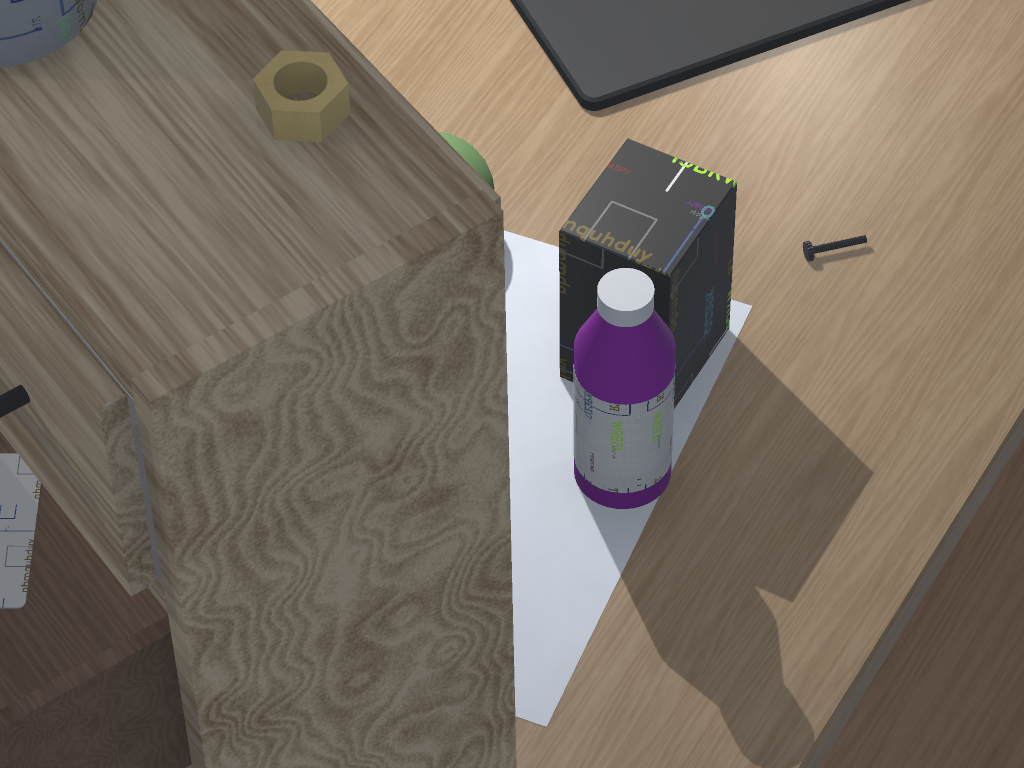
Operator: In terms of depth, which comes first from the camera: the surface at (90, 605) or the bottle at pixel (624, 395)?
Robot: The surface at (90, 605)
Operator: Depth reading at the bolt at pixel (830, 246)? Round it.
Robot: 2.0 meters
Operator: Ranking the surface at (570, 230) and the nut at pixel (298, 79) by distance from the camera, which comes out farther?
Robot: The surface at (570, 230)
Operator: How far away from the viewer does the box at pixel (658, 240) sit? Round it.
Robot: 1.9 meters
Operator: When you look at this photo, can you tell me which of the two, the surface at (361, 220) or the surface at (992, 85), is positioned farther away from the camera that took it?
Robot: The surface at (992, 85)
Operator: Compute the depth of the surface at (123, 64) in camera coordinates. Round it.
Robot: 1.4 meters
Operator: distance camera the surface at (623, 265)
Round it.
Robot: 1.9 meters
